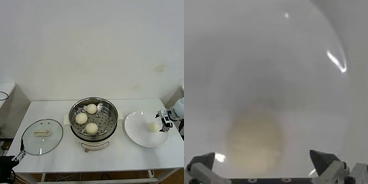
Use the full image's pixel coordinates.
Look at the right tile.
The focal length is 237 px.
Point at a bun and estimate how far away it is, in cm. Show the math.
Pixel: (254, 140)
Endpoints: (254, 109), (254, 172)
Apparent span = 172 − 109 = 63 px
True span ≈ 9.0 cm
Distance = focal length × true span ÷ apparent span = 237 × 9.0 ÷ 63 = 33.9 cm
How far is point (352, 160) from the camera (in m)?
0.401
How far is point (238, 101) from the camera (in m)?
0.320
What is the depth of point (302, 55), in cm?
34.5
